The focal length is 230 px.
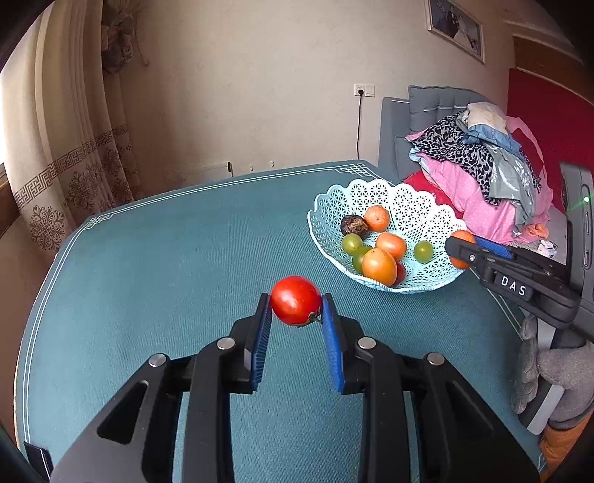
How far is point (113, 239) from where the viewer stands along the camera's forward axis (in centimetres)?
33.6

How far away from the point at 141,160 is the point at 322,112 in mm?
1205

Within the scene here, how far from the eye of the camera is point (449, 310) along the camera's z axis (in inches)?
8.71

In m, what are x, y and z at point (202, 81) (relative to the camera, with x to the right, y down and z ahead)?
(-0.528, -0.928, 0.982)

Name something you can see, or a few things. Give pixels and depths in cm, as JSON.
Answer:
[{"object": "teal tablecloth", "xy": [167, 268], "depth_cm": 28.8}, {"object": "light blue lattice basket", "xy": [390, 193], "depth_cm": 34.3}, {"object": "red tomato", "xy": [295, 299], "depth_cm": 11.2}]

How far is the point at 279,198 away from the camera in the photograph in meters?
0.424

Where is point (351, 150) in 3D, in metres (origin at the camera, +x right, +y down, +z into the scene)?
(0.424, -0.694, 1.563)

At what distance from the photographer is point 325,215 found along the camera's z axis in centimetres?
31.3

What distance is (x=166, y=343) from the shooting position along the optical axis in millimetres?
202

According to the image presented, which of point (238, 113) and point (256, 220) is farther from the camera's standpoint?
point (238, 113)

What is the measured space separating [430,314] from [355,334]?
0.192m

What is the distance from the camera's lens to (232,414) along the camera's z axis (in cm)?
15.5

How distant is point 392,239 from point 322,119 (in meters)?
1.369

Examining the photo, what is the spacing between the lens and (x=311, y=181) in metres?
0.481

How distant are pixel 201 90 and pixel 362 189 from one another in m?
1.220

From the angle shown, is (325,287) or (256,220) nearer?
(325,287)

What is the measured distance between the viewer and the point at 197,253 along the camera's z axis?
31.1 cm

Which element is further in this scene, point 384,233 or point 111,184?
point 111,184
